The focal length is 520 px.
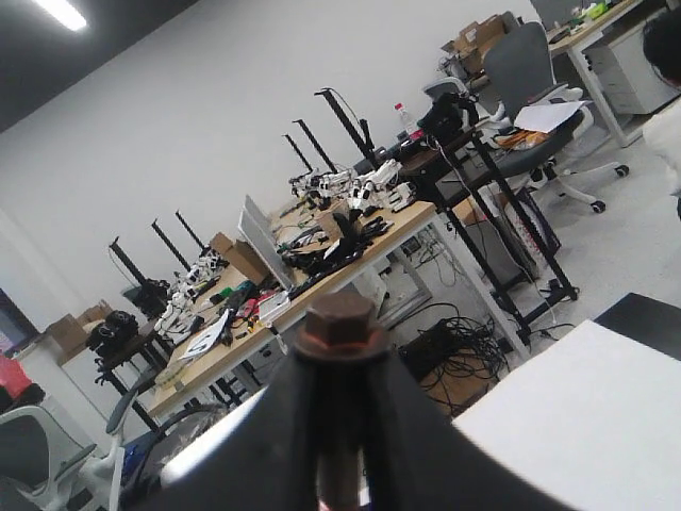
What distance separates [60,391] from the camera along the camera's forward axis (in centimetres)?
392.1

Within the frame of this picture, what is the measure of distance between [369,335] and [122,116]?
4681mm

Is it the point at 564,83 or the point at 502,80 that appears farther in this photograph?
the point at 502,80

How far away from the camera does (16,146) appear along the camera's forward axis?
4.313 meters

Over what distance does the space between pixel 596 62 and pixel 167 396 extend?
125.00 inches

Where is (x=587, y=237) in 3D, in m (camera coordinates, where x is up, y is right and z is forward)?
(-0.031, 1.187, 2.531)

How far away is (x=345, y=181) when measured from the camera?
118.07 inches

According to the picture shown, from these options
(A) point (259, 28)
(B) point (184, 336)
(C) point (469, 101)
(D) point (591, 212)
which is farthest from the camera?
(A) point (259, 28)

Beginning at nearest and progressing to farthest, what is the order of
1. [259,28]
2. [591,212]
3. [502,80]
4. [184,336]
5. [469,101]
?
[469,101] < [184,336] < [591,212] < [502,80] < [259,28]

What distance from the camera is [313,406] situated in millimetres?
93

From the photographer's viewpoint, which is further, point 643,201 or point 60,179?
point 60,179

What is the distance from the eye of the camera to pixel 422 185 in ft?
6.640

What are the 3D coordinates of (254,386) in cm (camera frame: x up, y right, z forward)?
(-92.6, -51.6, 312.0)

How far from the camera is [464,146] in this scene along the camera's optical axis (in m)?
2.038

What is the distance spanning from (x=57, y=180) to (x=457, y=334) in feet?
12.181

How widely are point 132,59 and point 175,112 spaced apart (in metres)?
0.524

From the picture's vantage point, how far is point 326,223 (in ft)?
6.826

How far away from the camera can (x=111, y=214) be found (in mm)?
4416

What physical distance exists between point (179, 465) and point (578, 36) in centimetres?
346.4

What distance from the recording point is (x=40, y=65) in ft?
13.572

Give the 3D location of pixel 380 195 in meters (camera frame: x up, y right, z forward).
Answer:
(0.142, 0.153, 2.047)

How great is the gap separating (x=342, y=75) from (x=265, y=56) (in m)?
0.644
